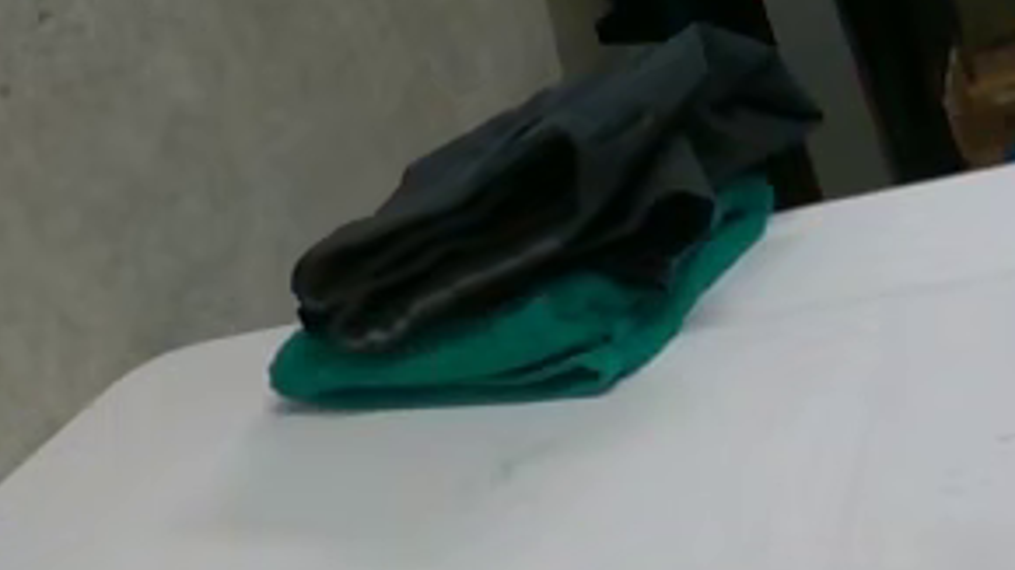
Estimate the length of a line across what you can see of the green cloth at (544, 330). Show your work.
Real span ≈ 22.2 cm
Endpoints: (328, 405), (728, 267)
Span in pixels = √((728 - 328)² + (405 - 267)²) = 423 px
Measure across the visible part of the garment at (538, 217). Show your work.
Real span ≈ 28.3 cm
Endpoints: (302, 318), (811, 102)
Span in pixels = √((811 - 302)² + (318 - 102)²) = 553 px
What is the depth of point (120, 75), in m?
1.02
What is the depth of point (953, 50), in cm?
205.1
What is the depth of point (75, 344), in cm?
93.1
